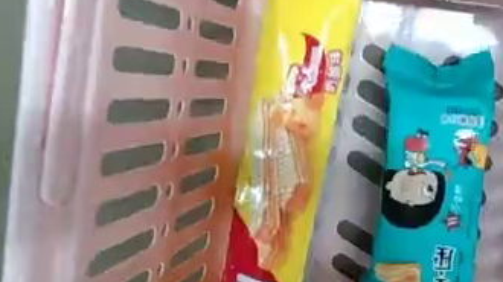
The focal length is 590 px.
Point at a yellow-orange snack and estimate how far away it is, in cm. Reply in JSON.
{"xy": [313, 5], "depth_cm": 20.5}
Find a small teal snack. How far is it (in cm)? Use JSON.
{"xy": [441, 104], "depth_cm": 26.6}
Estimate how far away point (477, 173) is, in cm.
26.6
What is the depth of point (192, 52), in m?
0.24
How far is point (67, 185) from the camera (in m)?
0.17
